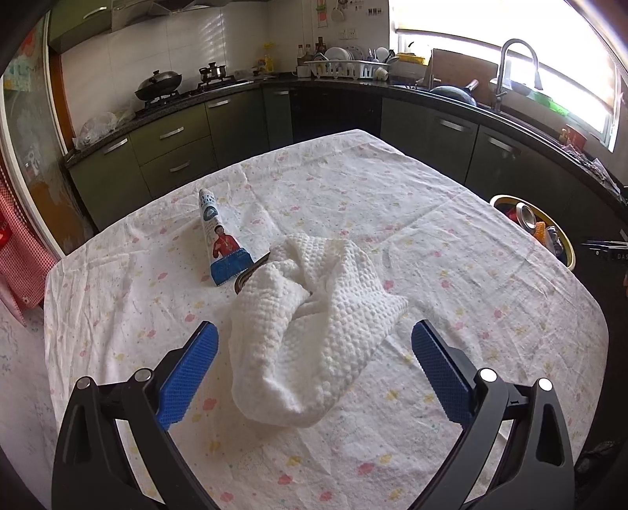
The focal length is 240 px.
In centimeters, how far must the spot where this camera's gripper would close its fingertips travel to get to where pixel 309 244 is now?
6.4

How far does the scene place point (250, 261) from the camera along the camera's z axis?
21.0 centimetres

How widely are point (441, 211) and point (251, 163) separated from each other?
10.57 inches

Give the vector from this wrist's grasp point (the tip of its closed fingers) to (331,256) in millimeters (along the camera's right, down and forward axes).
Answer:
(14, -36, 31)

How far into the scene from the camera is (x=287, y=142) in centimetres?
138.8

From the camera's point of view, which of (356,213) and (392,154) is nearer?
(356,213)

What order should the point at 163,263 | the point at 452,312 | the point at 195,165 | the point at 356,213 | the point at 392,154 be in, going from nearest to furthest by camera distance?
the point at 452,312 < the point at 163,263 < the point at 356,213 < the point at 392,154 < the point at 195,165

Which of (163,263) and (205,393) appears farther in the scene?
(163,263)

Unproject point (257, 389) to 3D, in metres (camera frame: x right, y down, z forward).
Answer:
(-0.024, 0.057, 0.093)

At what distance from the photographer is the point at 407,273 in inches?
8.02

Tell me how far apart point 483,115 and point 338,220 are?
28.30 inches

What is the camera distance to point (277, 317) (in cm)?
11.8

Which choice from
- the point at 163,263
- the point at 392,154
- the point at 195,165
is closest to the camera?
the point at 163,263

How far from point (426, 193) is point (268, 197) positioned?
8.36 inches

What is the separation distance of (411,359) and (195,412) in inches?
6.08

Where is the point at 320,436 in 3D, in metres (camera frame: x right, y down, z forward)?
(0.005, 0.107, 0.117)

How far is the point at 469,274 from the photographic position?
19.8cm

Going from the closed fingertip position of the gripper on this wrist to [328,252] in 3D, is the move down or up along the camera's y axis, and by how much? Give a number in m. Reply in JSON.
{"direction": "up", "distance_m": 0.039}

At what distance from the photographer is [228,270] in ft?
0.670

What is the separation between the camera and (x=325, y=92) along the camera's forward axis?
3.133 ft

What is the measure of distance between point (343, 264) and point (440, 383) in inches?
3.53

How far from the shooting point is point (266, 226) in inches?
9.99

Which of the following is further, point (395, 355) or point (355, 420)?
point (395, 355)

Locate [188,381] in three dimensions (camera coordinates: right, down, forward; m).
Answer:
(-0.047, 0.046, 0.075)

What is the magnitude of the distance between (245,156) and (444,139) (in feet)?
4.013

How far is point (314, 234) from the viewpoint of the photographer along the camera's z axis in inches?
9.62

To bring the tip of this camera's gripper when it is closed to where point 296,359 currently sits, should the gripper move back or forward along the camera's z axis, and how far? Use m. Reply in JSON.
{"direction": "back", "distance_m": 0.026}
